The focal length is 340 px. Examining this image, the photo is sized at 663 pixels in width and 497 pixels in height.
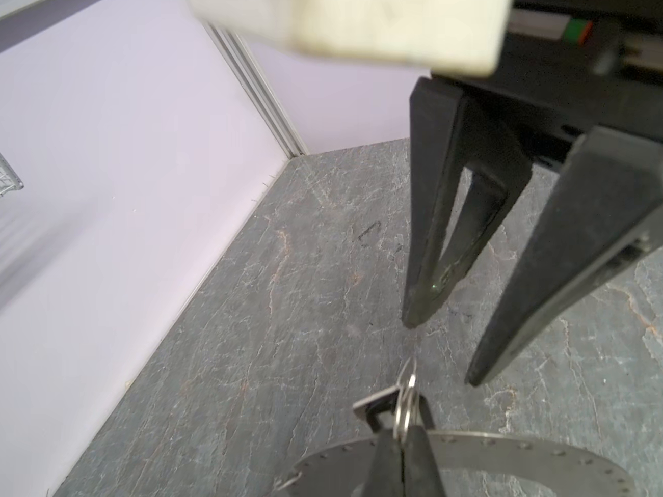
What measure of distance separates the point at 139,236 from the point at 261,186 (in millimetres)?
252

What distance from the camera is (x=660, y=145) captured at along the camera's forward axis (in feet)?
0.188

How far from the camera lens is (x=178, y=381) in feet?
1.640

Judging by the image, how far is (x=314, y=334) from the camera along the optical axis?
431 mm

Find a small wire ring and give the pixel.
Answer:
[407,402]

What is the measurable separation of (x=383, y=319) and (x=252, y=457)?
18.7cm

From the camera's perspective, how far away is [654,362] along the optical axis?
0.230 metres

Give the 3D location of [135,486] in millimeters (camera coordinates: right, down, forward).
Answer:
(-209, 246, 421)

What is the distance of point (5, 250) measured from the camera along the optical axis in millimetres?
491

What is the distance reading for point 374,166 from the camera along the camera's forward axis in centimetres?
61.7

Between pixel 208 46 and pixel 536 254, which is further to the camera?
pixel 208 46

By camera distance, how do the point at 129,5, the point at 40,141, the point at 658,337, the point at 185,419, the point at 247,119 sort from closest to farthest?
the point at 658,337, the point at 185,419, the point at 40,141, the point at 129,5, the point at 247,119

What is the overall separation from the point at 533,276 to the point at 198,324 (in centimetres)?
54.7

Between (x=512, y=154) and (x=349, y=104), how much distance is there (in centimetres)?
63.3

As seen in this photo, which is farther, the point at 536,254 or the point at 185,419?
the point at 185,419

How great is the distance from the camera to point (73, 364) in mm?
527

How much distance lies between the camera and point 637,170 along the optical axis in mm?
60

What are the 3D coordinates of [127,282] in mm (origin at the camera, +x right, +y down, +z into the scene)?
(-296, 49, 581)
